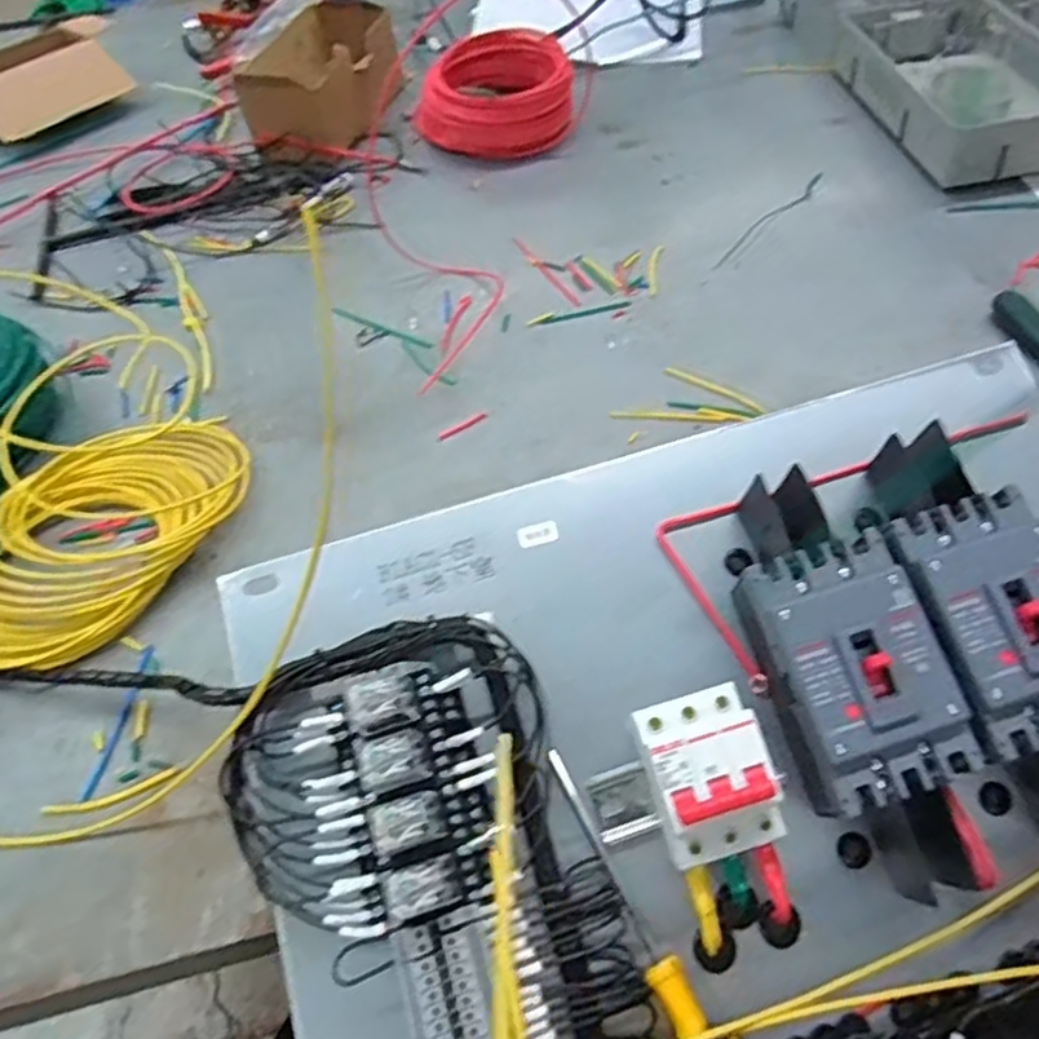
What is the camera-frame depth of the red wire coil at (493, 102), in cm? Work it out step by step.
Opposite edges: (414, 112), (574, 112)
Physical size parallel to the image plane ≈ 18.2 cm
Size in the image = 574 - 414 = 160 px
Focal length ≈ 810 px
Distance = focal length × physical size / size in the image = 810 × 18.2 / 160 = 92.1 cm
